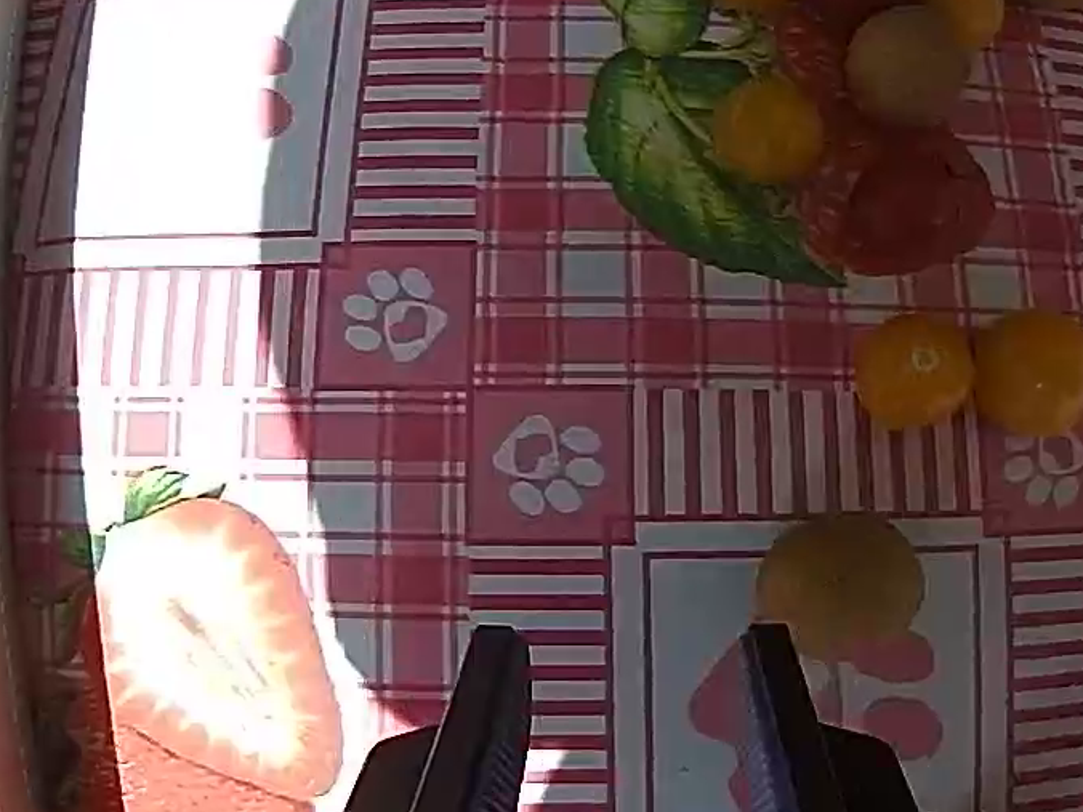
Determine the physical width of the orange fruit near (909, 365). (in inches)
Approximately 0.9 inches.
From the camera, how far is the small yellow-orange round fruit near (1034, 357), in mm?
It's 172 millimeters away.
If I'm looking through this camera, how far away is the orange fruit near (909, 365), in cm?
16.9 centimeters or so.
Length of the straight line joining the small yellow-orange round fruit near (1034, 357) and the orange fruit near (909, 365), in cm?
Looks like 2.6 centimeters.
